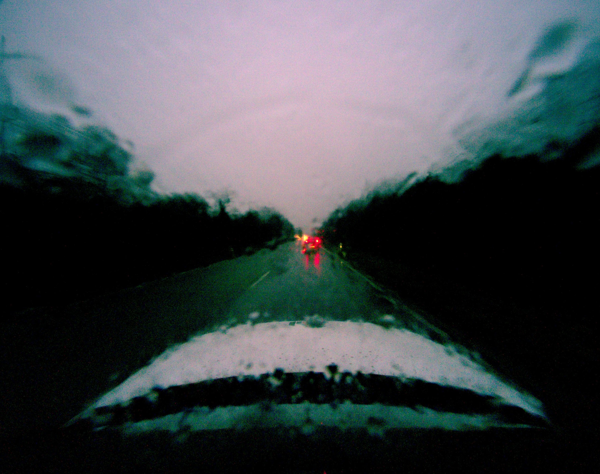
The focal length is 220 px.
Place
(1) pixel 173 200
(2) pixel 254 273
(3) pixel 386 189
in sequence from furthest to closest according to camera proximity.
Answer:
(3) pixel 386 189, (1) pixel 173 200, (2) pixel 254 273

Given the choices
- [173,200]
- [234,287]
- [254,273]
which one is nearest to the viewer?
[234,287]

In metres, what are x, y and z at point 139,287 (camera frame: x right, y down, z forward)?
(-5.40, 1.68, 7.36)

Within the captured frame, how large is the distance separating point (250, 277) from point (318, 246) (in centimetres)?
1554

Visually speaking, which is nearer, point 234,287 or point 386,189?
point 234,287

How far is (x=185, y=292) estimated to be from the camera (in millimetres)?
6445

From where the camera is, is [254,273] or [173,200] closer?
[254,273]

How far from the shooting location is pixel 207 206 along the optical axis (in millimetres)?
25018

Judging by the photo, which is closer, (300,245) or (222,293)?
(222,293)

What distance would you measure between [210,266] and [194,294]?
7.14 m

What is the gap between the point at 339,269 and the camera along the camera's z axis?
19075 mm

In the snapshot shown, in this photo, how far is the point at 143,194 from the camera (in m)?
14.1

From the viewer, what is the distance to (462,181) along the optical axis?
9.68m

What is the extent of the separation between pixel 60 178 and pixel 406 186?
2562 cm

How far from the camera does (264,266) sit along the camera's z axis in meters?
12.1

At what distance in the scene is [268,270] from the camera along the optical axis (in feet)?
33.4

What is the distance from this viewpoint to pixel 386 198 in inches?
925

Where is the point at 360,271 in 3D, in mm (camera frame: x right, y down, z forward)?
(2495, 1535, 9848)

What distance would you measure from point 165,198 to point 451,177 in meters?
19.1

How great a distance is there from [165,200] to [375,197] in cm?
1931

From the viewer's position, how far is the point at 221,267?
11761mm

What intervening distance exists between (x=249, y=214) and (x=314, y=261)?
74.6 feet

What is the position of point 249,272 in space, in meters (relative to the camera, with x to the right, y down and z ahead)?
(-2.35, 1.58, 9.65)
